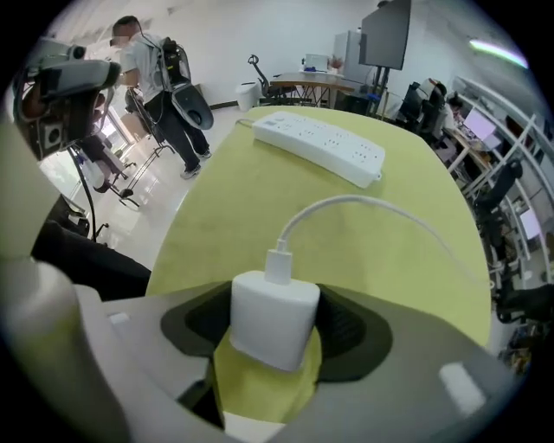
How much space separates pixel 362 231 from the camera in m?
0.125

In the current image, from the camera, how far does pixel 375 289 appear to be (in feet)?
0.316

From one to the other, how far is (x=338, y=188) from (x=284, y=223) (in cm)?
8.5

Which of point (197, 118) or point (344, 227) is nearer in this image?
point (344, 227)

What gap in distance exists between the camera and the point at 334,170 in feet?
0.517

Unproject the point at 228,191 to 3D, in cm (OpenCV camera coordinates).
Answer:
(-6.1, -3.7, 16.2)

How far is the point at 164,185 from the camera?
131.9 cm

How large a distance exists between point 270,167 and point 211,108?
3846 mm

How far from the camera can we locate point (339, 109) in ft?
5.302

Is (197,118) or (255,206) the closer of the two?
(255,206)

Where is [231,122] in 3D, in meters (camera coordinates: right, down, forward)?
(-0.799, -1.755, 1.957)

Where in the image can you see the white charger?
(273, 317)

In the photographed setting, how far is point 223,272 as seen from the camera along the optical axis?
0.115 m

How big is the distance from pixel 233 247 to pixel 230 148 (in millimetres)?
187

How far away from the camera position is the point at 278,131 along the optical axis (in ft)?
0.574

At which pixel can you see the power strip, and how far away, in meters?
[318, 145], 0.151 meters

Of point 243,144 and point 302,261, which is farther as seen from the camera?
point 243,144

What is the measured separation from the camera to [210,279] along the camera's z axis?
0.368 ft

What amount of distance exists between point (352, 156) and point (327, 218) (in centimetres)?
8.8
